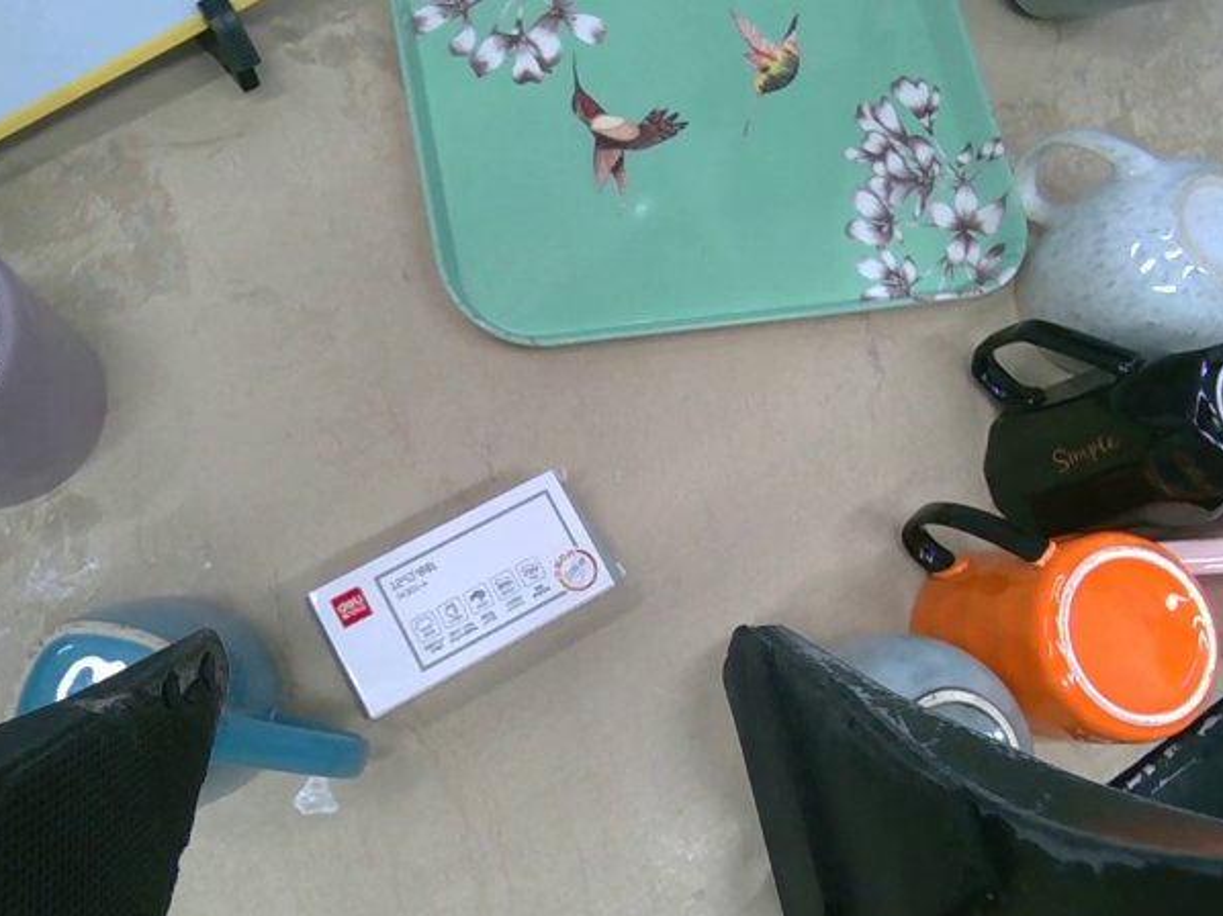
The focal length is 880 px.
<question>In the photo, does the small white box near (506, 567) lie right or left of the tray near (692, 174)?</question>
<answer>left</answer>
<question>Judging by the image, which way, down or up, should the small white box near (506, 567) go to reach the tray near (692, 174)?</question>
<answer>up</answer>
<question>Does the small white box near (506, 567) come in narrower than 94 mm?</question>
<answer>yes</answer>
